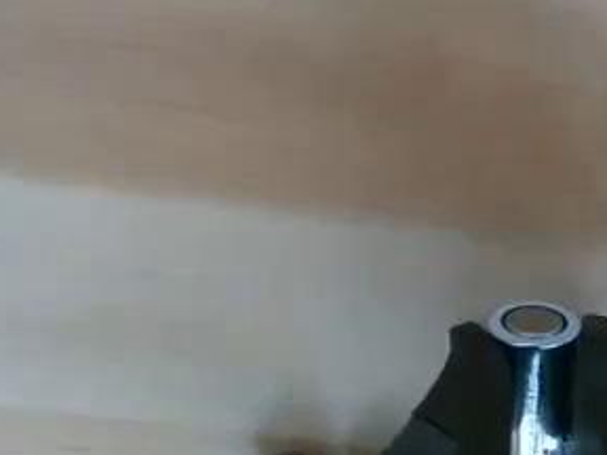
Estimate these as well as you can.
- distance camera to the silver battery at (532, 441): 80 millimeters
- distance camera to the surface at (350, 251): 117 millimeters
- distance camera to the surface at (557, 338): 89 millimeters
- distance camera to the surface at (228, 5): 106 millimeters
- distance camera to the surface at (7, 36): 112 millimeters
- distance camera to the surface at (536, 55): 101 millimeters
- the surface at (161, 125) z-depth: 114 millimeters
